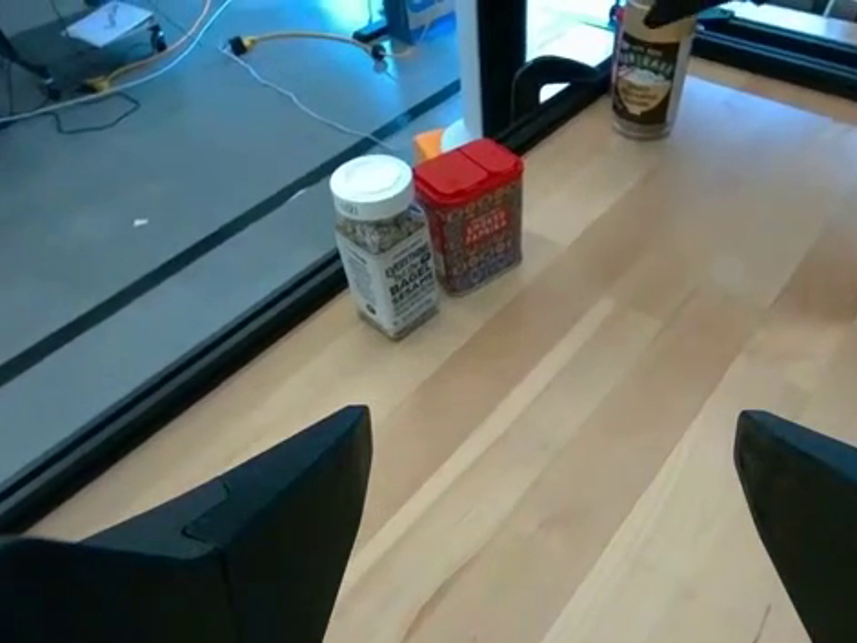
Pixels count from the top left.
Is the hand placed to the right of the white-lidded jar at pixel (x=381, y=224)? Answer: yes
Does the claw lie to the left of the red-lidded spice container at pixel (x=470, y=179) here? Answer: no
